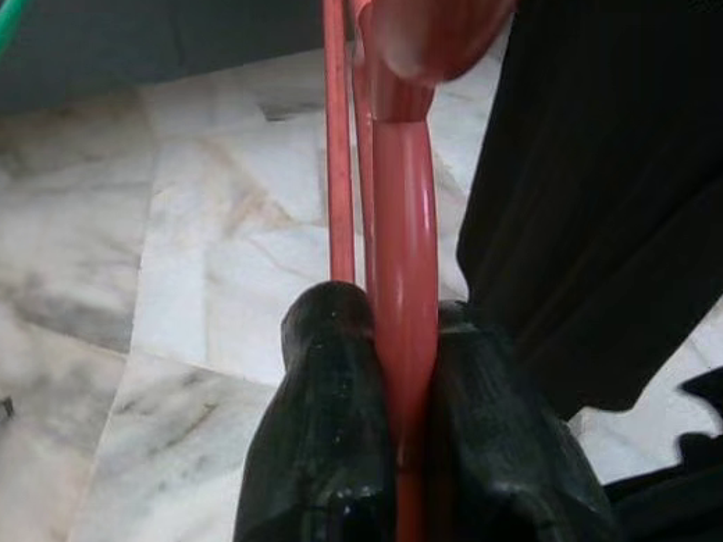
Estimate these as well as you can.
**Question:** Give me the range from the camera to pixel (x=20, y=275). Answer in m. Roughly is fine. Return JSON.
**Answer:** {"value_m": 0.88}

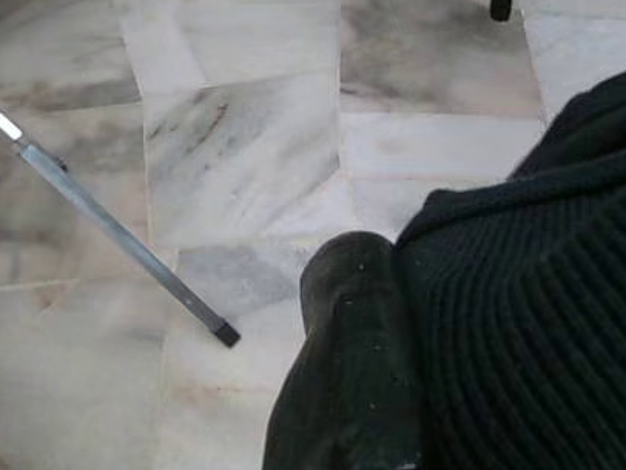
**Question:** Give me the range from the camera to pixel (x=591, y=6). Answer in m. Roughly is fine. Return JSON.
**Answer:** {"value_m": 0.96}

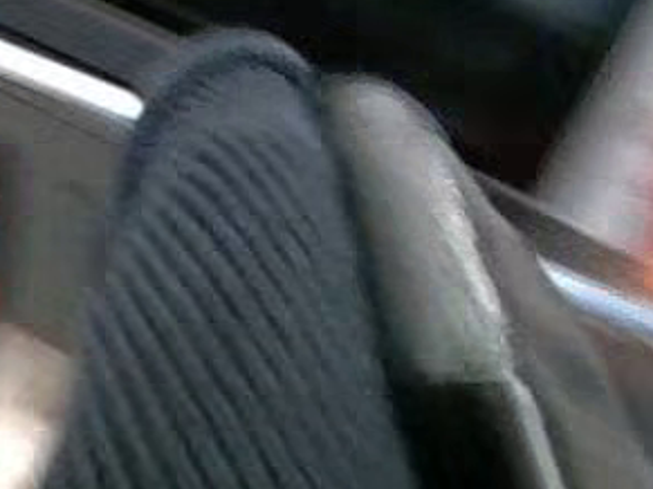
**Question:** Give me the range from the camera to pixel (x=506, y=384). Answer in m. Roughly is fine. Return JSON.
**Answer:** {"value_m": 0.09}

